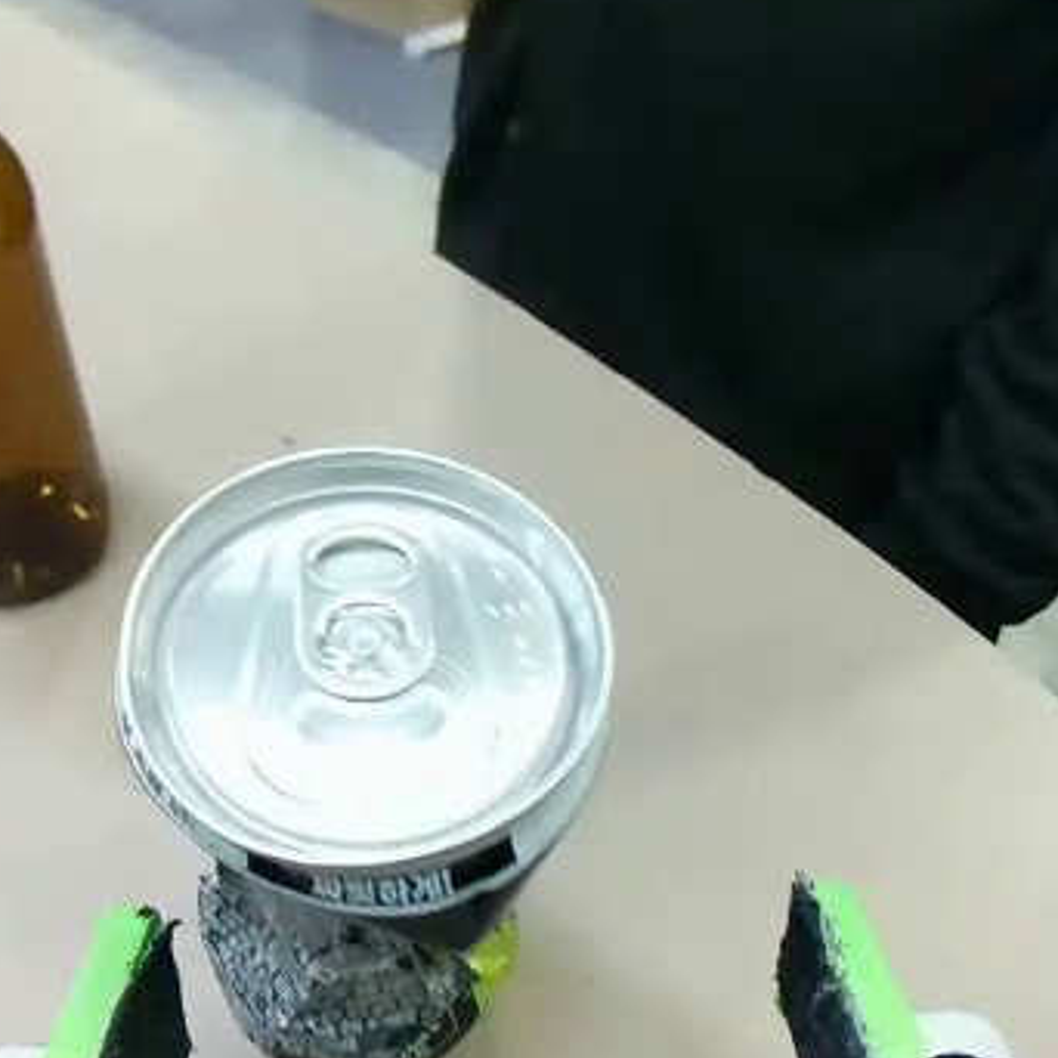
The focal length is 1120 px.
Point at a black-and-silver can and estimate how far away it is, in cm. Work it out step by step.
Position in the image: (366, 657)
Opposite edges: (121, 642), (553, 850)
Apparent span = √((553 − 121)² + (850 − 642)²) = 479 px
Physical span ≈ 5.4 cm
Distance = focal length × physical span ÷ apparent span = 1120 × 5.4 ÷ 479 = 12.6 cm
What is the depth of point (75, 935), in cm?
23.0
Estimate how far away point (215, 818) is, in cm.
11.6
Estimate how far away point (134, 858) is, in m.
0.242
